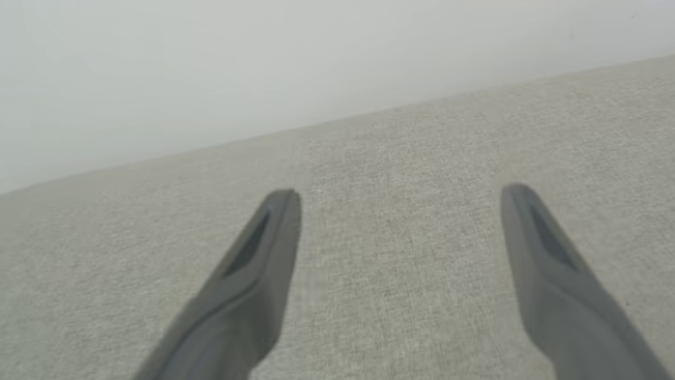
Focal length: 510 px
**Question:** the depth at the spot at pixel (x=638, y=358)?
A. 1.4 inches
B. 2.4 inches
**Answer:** B

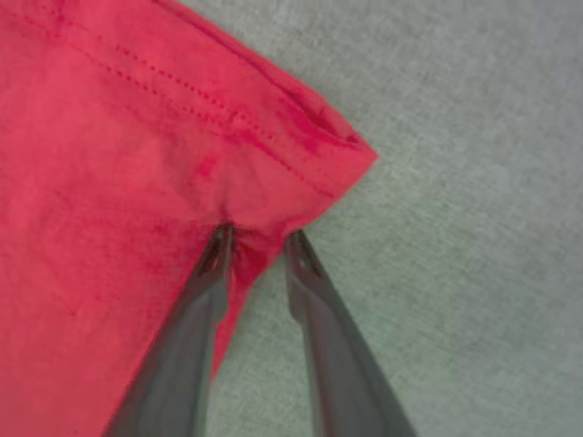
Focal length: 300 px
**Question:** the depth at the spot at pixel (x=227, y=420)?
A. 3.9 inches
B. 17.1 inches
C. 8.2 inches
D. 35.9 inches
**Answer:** A

